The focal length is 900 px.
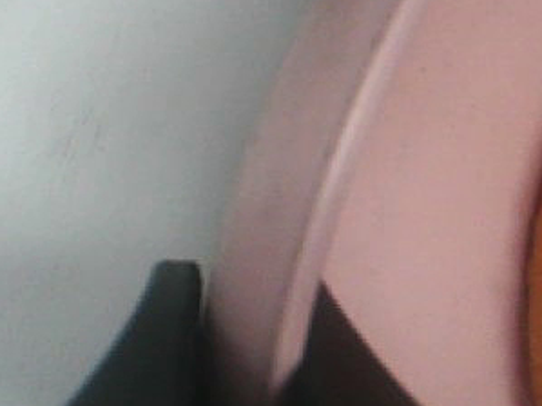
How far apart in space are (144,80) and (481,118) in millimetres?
85

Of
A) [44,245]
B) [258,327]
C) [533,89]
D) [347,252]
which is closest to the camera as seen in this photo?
[258,327]

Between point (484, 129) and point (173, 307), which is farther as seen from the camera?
point (484, 129)

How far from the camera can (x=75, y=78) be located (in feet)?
0.633

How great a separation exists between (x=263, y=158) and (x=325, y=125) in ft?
0.037

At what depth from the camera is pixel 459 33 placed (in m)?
0.138

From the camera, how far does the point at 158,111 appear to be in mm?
207

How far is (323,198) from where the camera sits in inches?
3.56

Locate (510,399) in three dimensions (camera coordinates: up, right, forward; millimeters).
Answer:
(-34, 41, 166)

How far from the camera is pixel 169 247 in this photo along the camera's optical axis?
219 millimetres

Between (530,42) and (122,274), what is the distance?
0.109 metres

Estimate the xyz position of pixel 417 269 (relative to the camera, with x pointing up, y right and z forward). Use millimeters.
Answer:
(-10, 23, 145)

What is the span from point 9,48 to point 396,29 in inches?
4.52

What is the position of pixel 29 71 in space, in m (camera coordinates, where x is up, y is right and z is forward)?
(0.027, -0.051, 0.187)

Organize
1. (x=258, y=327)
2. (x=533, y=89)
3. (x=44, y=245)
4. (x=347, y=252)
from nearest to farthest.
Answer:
(x=258, y=327) → (x=347, y=252) → (x=533, y=89) → (x=44, y=245)

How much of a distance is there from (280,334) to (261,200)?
0.58 inches

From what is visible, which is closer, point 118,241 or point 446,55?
point 446,55

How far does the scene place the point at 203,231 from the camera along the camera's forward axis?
22.3 cm

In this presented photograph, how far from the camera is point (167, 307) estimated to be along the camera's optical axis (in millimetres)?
103

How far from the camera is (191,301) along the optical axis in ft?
0.345

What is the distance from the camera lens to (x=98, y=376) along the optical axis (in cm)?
8.9

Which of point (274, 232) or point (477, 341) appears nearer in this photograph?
point (274, 232)

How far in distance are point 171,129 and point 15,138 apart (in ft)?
0.124
